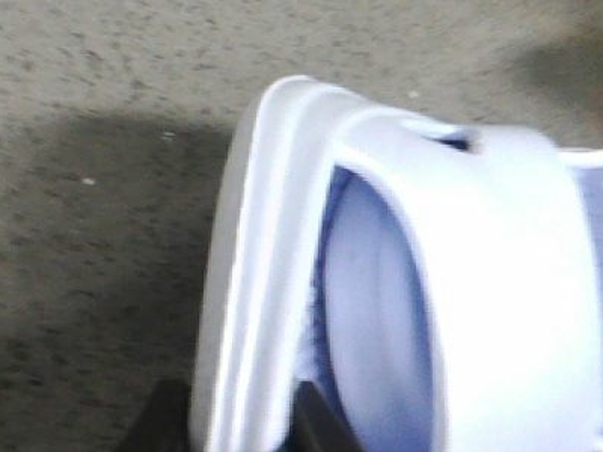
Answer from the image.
[request] Which is at less depth: pixel 373,403 or pixel 436,35?
[reply] pixel 373,403
[request] Which one is more distant from the lens: pixel 296,137 or pixel 14,381?
[reply] pixel 14,381
[request] Please report the distance between the lens and pixel 67,437. (Unit: inches)
[reply] 7.1in
[request] Depth of pixel 293,261 from the viewer? (Unit: inches)
[reply] 4.1in
[request] Tell me how far into the scene pixel 374,442 sits, measured from the camera. (Unit: inches)
[reply] 6.5in
[request] Not the pixel distance, the real one: how far is pixel 436,35 from pixel 373,403? (Unit: inches)
[reply] 9.3in
